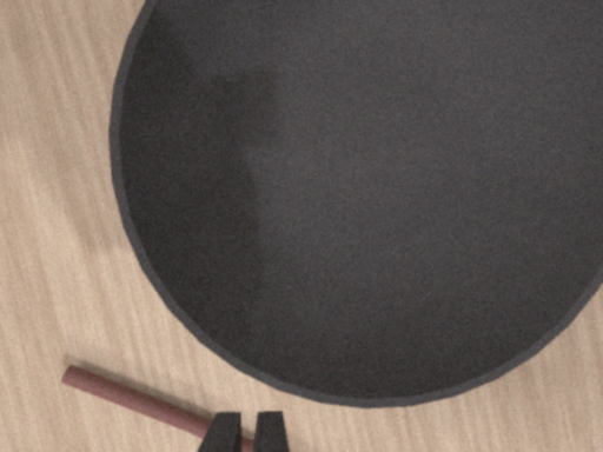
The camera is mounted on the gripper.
Query: Checking: how far is the bowl at (365, 185) from my camera right now?
Result: 6.2 inches
Query: Range to the surface at (79, 32)?
Result: 6.1 inches
Query: Estimate how far from the lens the surface at (438, 146) is.
Result: 6.2 inches
Query: Let me know the depth of the surface at (436, 384).
Result: 5.2 inches
